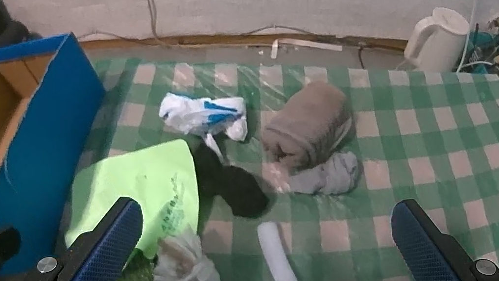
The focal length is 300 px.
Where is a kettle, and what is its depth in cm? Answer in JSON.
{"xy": [435, 46], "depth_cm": 72.8}
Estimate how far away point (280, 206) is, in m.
0.313
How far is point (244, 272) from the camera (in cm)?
26.6
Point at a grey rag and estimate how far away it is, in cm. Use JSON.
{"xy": [337, 174], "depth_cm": 30.2}
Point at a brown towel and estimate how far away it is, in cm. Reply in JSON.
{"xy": [313, 123], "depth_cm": 30.3}
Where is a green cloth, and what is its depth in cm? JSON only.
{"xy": [157, 176], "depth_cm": 31.5}
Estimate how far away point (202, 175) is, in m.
0.308
